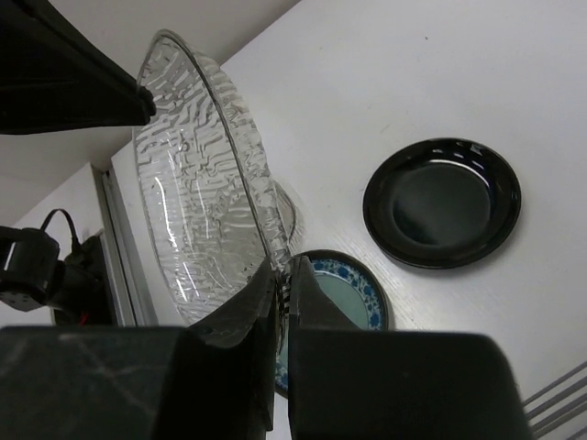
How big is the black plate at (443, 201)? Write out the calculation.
Actual size ≈ 14.8 cm
Edge pixels: (363, 203), (520, 203)
Apparent size = 520 − 363 = 157 px
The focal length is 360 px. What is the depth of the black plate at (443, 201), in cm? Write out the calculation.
Depth = focal length × actual size ÷ apparent size = 360 × 14.8 ÷ 157 = 33.9 cm
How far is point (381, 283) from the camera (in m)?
0.363
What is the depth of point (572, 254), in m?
0.306
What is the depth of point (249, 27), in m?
0.671
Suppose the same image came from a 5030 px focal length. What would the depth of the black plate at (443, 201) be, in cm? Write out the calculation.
Depth = focal length × actual size ÷ apparent size = 5030 × 14.8 ÷ 157 = 474.2 cm
